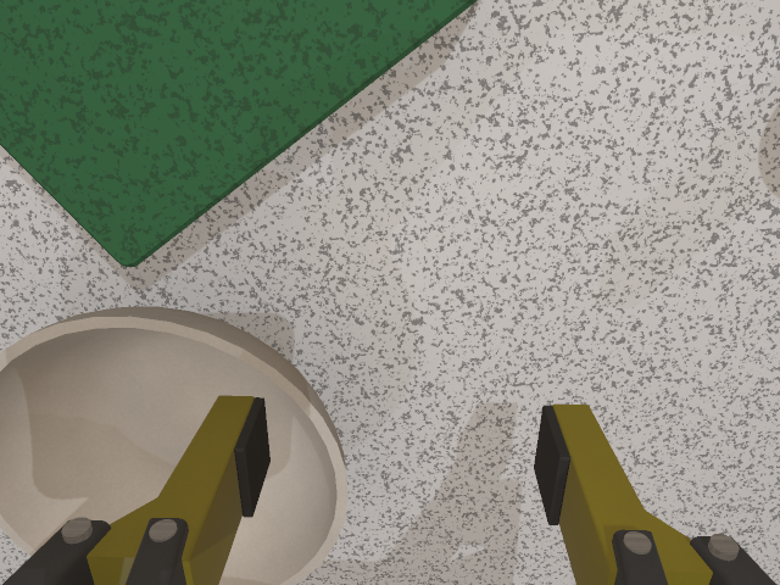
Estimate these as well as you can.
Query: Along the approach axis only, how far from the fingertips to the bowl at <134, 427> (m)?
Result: Around 0.033 m forward.
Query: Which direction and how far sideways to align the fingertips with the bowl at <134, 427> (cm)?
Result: 8.6 cm left, roughly.
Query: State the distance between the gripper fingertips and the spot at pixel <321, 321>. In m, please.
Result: Estimated at 0.046 m.
